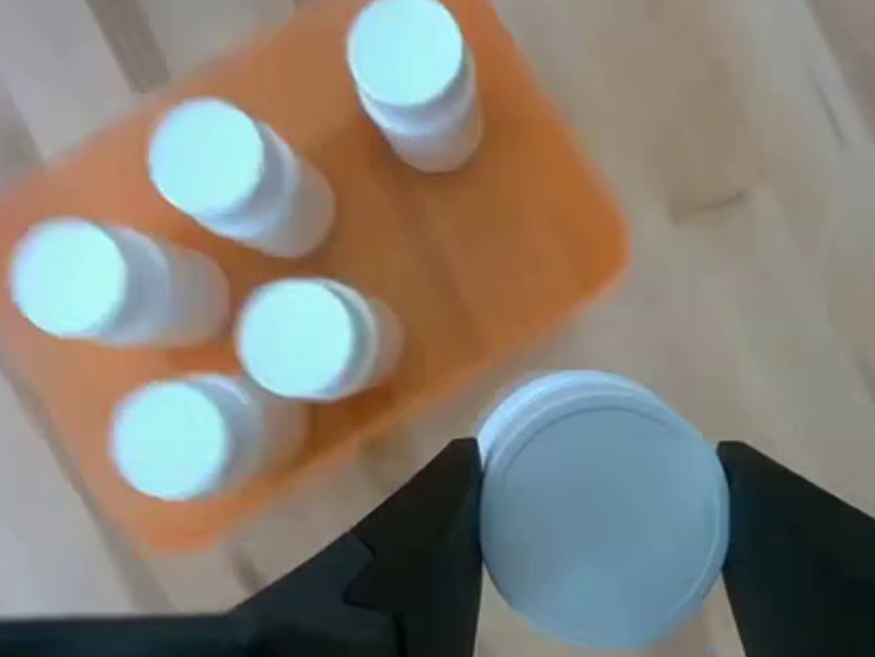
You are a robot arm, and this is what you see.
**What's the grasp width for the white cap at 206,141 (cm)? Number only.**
3.5

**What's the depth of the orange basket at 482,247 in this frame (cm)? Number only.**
28.5

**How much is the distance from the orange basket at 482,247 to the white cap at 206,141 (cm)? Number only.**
11.0

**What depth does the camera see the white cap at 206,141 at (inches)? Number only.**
8.4

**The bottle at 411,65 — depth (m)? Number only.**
0.213

